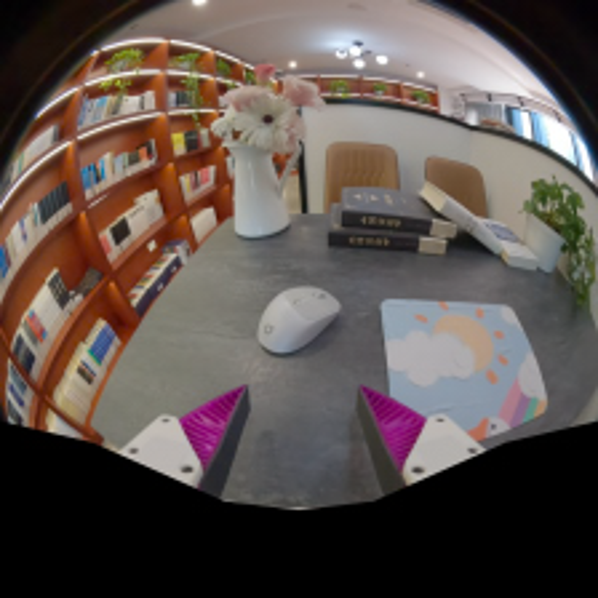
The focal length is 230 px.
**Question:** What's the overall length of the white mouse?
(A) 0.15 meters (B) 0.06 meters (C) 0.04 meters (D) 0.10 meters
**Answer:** D

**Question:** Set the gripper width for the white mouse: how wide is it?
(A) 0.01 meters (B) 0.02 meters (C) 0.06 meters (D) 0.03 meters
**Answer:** C

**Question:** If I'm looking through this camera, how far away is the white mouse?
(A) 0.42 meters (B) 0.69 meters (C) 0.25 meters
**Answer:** C

